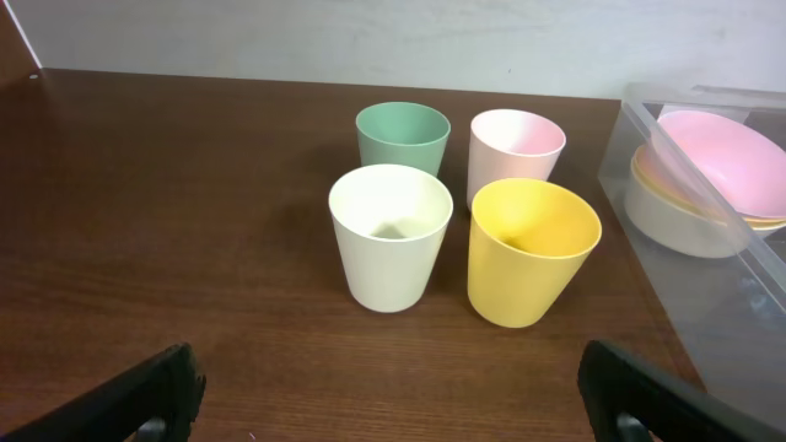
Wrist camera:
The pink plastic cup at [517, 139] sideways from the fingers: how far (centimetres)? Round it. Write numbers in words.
Right by eleven centimetres

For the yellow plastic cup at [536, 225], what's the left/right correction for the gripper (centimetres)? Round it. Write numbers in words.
Right by ten centimetres

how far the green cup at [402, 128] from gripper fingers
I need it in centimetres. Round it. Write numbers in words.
Thirty centimetres

